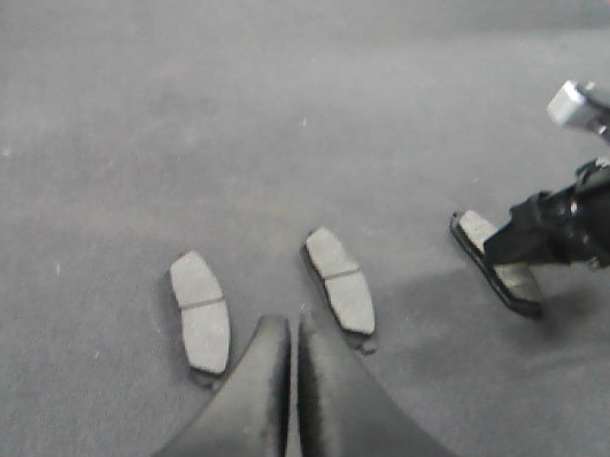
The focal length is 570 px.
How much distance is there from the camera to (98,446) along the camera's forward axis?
0.346 metres

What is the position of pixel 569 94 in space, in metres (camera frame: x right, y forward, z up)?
(0.182, 0.393, 0.092)

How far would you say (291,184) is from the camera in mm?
520

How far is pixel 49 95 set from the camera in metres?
0.550

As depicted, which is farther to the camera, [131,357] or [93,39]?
[93,39]

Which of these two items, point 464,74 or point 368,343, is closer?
point 368,343

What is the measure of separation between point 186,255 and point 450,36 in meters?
0.516

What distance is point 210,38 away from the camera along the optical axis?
2.177ft

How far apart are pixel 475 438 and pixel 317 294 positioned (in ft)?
0.483

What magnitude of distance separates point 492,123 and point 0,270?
0.507 metres

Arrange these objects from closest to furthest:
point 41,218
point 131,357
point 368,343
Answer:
point 131,357, point 368,343, point 41,218

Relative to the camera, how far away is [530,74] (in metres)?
0.723

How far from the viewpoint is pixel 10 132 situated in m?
0.508

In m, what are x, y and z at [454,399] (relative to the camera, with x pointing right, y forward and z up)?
(0.105, 0.406, -0.120)

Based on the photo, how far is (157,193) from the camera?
487 millimetres

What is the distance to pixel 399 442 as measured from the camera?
0.241 feet

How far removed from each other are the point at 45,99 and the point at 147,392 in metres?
0.327

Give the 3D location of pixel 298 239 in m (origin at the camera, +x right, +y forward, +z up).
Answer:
(-0.006, 0.478, -0.009)

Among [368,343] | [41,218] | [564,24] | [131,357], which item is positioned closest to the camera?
[131,357]

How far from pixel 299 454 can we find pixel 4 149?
36.0cm

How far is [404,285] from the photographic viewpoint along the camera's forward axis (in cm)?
46.4

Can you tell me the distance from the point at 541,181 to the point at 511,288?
0.168 metres

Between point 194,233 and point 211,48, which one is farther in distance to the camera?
point 211,48
